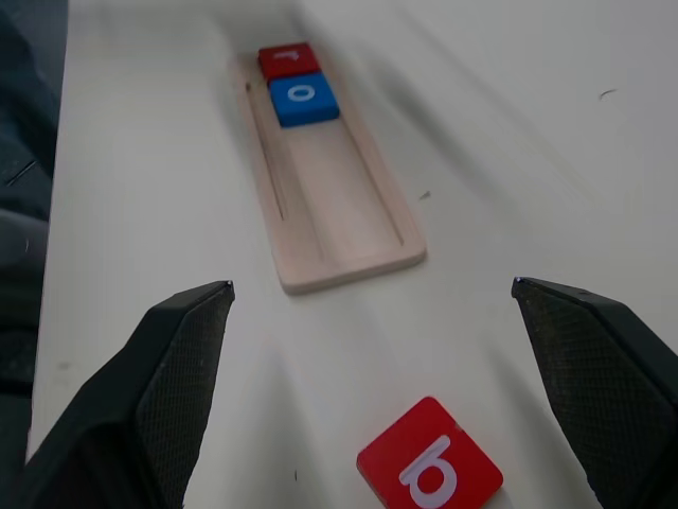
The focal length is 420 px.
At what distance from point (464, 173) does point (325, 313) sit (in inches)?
3.88

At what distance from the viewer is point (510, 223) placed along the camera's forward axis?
0.592 feet

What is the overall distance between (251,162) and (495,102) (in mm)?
137

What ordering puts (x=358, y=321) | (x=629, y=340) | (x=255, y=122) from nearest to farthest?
(x=629, y=340), (x=358, y=321), (x=255, y=122)

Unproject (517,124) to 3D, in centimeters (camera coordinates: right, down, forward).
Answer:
(9.7, -6.9, 21.7)

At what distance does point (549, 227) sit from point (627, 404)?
12.9cm

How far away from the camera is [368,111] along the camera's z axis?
0.716ft

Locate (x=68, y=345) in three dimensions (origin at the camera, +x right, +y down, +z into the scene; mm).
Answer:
(-92, 31, 145)

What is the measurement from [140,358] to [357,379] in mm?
89

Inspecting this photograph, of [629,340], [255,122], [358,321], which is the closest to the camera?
[629,340]

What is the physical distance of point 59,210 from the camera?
179 millimetres

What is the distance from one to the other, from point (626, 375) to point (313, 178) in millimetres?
146

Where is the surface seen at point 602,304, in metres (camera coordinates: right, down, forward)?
(0.049, 0.009, 0.075)

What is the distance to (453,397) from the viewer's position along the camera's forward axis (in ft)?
0.450

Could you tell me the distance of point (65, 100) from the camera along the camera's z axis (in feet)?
0.721

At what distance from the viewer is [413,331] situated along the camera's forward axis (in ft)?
0.496

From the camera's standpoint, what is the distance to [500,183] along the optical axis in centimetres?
19.4

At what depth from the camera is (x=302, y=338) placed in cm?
14.8

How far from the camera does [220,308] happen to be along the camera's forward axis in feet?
0.309

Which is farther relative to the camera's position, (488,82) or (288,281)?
(488,82)

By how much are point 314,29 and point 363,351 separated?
0.211 meters

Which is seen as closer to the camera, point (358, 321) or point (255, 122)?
point (358, 321)

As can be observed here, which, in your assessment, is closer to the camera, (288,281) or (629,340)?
(629,340)
